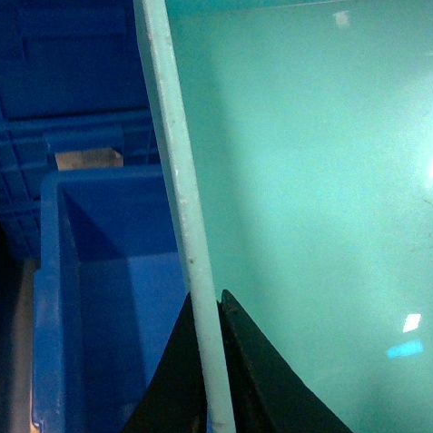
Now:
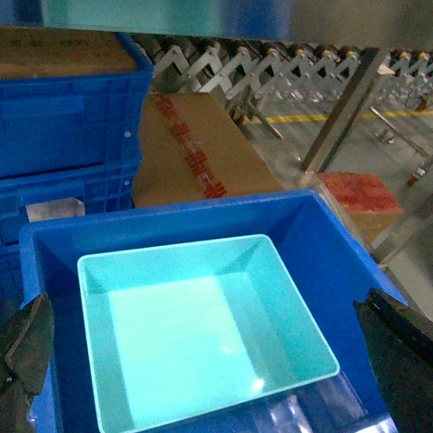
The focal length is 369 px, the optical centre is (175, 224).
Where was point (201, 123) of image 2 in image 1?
hidden
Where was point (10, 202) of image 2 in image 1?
[36, 149]
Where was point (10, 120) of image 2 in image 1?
[33, 40]
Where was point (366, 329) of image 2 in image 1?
on the gripper
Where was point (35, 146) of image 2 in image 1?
[65, 79]
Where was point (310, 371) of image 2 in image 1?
hidden
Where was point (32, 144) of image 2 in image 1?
[60, 76]
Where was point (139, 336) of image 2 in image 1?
hidden
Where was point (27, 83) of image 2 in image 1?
out of view
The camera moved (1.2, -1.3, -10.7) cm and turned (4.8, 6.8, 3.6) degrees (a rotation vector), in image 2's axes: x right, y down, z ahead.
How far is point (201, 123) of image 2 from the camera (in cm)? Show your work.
Match in image 1: hidden, so can't triangulate
Depth: about 100.8 cm
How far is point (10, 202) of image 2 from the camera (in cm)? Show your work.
Match in image 1: (36, 149)
Lens distortion: small
Without the rotation = (36, 149) rotated by (-4.8, -6.8, -3.6) degrees = (-18, 188)
Disparity in x = -18 - 10 = -28 px
Pixels from centre = -18 - 175 = -193 px
Depth = (focal length * move right - pixels from centre * move ahead) / disparity = (369 * 1.2 - (-193) * (-10.7)) / (-28) = (442.8 - 2065.1) / (-28) = -1622.3 / (-28) = 57.9 cm
